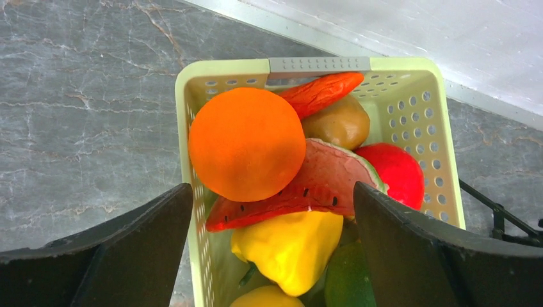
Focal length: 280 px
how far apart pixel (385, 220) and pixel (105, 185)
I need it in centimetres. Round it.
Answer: about 23 centimetres
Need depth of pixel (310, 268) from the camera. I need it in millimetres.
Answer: about 208 millimetres
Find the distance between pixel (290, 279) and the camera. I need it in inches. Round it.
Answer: about 8 inches
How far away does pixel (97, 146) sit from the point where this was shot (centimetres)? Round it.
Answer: about 24 centimetres
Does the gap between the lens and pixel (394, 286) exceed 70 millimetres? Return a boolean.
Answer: true
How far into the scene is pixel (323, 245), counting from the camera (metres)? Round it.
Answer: about 0.22 metres
